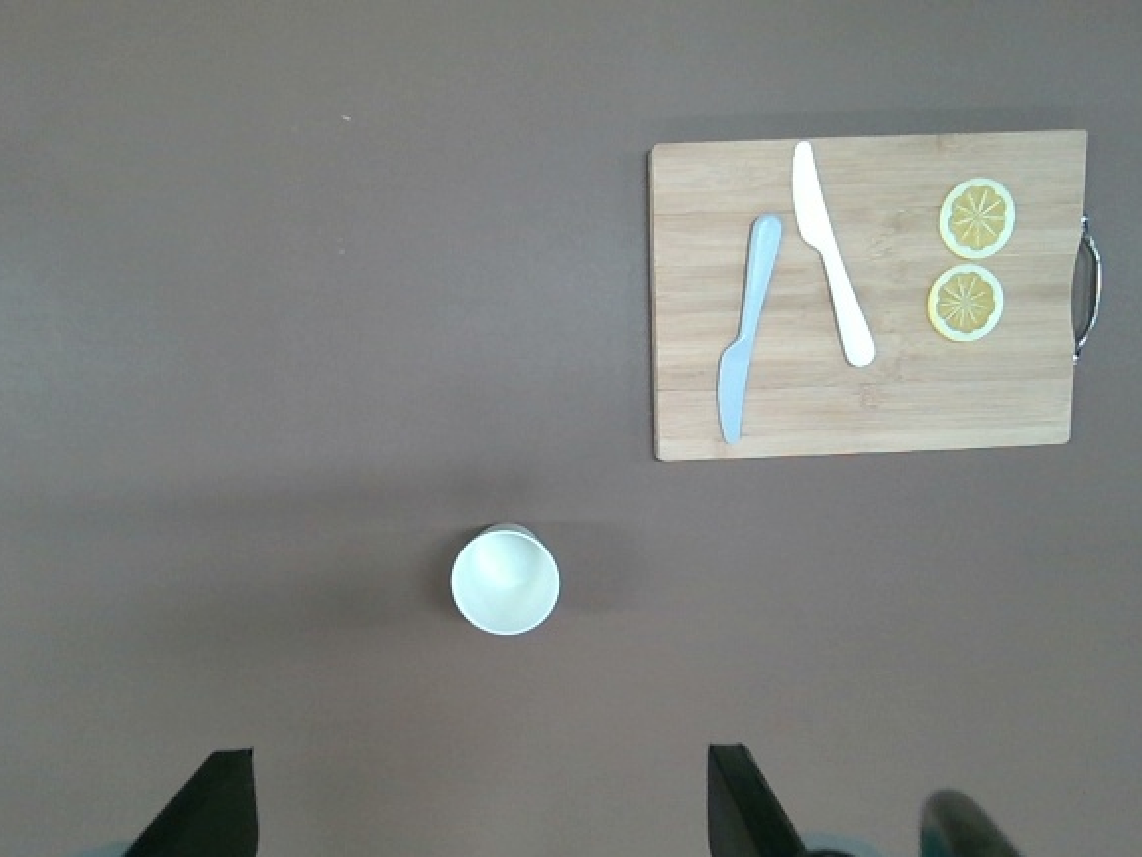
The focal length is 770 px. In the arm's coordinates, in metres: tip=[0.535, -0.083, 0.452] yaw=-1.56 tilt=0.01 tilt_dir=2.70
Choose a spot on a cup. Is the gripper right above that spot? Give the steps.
Cup: at (502, 570)
Going straight down, the gripper lands at: (516, 481)
Offset right in the picture ≈ -0.012 m
Offset up in the picture ≈ -0.067 m
Picture right, in the arm's axes = (cos(yaw), sin(yaw)) = (cos(-1.56), sin(-1.56)) = (0.011, -1.000)
Picture up, in the arm's axes = (-sin(yaw), cos(yaw)) = (1.000, 0.011)
Move = offset right * picture right + offset up * picture up = -0.012 * (0.011, -1.000) + (-0.067) * (1.000, 0.011) = (-0.067, 0.011) m
New position = tip + move = (0.535, -0.083) + (-0.067, 0.011) = (0.468, -0.072) m
Distance to move = sqrt((-0.067)^2 + 0.011^2) = 0.068 m
Lined up (within 0.02 m)? 0.068 >= 0.02, so no
